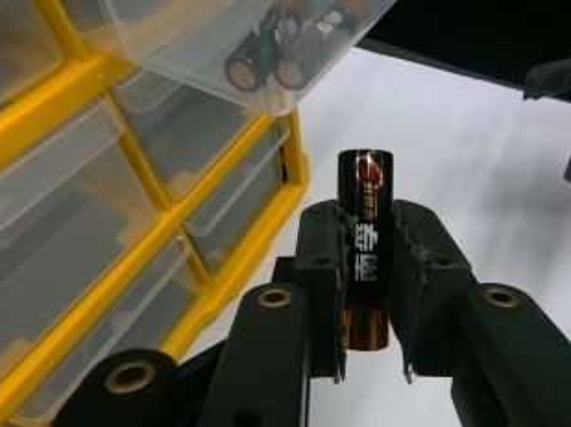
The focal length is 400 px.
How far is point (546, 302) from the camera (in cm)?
32.0
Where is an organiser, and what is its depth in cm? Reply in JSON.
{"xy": [252, 50], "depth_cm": 11.9}
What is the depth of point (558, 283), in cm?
33.1
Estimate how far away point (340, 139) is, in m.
0.436
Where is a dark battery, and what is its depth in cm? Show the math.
Pixel: (363, 163)
Edges: (365, 150), (365, 350)
Apparent span = 350 - 150 = 200 px
Real span ≈ 4.6 cm
Distance = focal length × real span / apparent span = 400 × 4.6 / 200 = 9.2 cm
